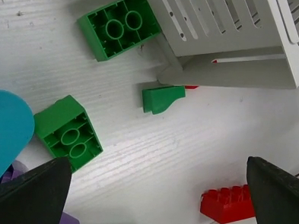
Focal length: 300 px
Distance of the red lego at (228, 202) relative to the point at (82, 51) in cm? 18.0
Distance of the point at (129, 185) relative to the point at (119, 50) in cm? 10.9
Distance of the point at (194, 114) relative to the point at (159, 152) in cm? 4.7
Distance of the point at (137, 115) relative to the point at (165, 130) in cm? 3.1
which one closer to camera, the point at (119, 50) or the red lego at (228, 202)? point at (119, 50)
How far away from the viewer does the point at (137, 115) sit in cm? 24.4
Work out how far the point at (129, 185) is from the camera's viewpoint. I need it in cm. 24.6
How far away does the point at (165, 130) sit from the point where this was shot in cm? 25.8
